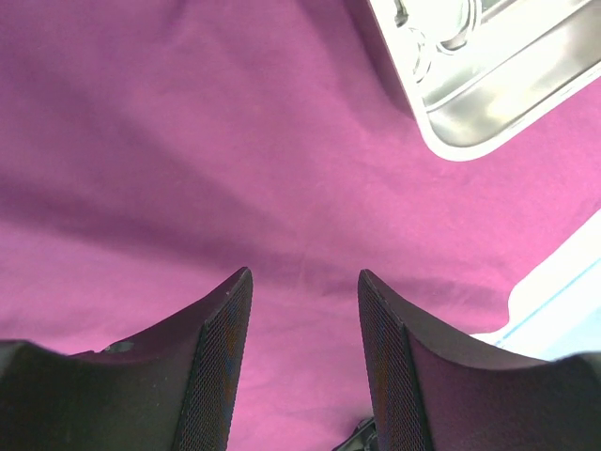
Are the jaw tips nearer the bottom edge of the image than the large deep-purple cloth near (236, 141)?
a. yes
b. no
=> a. yes
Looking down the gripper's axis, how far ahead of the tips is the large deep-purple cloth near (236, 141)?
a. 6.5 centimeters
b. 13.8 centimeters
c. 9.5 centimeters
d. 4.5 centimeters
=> a. 6.5 centimeters
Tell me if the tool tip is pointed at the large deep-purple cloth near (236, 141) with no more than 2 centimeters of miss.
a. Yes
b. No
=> b. No
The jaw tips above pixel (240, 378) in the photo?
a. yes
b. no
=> a. yes
